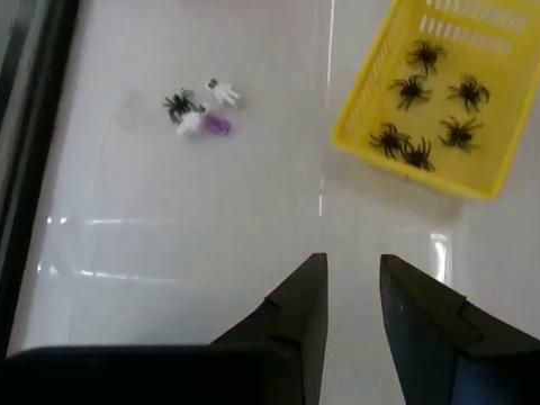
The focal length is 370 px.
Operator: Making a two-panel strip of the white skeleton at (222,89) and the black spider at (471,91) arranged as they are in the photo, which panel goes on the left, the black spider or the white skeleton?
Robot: the white skeleton
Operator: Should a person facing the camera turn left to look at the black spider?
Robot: yes
